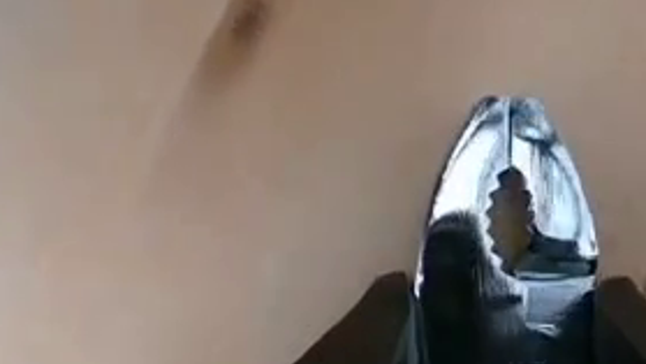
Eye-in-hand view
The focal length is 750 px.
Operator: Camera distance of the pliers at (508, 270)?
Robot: 9.6 cm
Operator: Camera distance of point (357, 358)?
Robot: 7.9 cm
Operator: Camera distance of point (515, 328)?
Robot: 9.5 cm
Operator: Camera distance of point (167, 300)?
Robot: 11.8 cm
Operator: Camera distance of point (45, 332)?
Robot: 12.1 cm
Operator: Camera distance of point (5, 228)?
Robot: 12.5 cm
